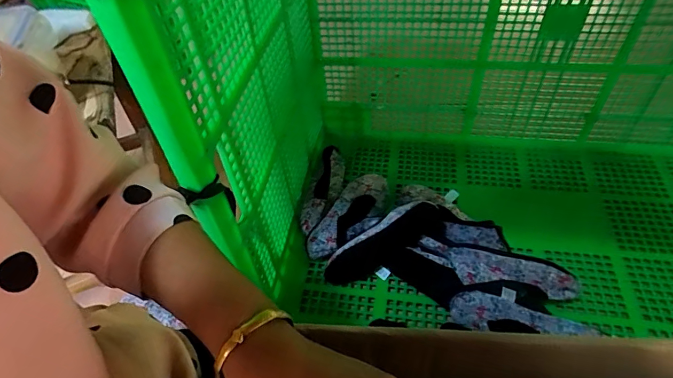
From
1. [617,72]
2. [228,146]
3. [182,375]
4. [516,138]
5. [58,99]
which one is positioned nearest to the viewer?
[58,99]

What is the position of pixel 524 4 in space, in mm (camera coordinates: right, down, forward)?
(335, -330, 743)

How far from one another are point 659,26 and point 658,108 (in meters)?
0.19

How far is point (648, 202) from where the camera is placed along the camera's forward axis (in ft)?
2.88

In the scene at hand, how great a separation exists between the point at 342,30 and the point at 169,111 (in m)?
0.54

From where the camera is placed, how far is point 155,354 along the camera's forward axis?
1.102 feet

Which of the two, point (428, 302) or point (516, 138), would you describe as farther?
point (516, 138)

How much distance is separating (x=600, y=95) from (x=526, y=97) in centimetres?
14.3

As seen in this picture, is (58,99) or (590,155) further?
(590,155)

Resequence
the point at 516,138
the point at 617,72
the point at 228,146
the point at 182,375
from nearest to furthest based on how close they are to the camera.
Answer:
the point at 182,375 < the point at 228,146 < the point at 617,72 < the point at 516,138

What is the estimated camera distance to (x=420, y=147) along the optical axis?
101.7cm

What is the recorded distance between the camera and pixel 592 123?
0.92 metres

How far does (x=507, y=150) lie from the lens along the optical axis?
99.8cm

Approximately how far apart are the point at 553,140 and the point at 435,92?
12.51 inches

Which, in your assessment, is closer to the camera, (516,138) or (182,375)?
(182,375)

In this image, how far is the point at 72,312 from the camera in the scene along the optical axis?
8.29 inches

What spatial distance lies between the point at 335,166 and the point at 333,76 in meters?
0.20

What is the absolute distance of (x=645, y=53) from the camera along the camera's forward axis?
799 mm

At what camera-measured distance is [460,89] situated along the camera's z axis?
0.91m

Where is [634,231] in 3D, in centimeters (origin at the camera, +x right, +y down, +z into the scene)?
(60.3, 8.7, 84.4)

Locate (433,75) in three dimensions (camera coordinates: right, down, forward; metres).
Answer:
(0.208, -0.244, 0.893)

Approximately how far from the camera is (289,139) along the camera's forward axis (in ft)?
2.67

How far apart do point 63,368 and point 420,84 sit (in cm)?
83.6
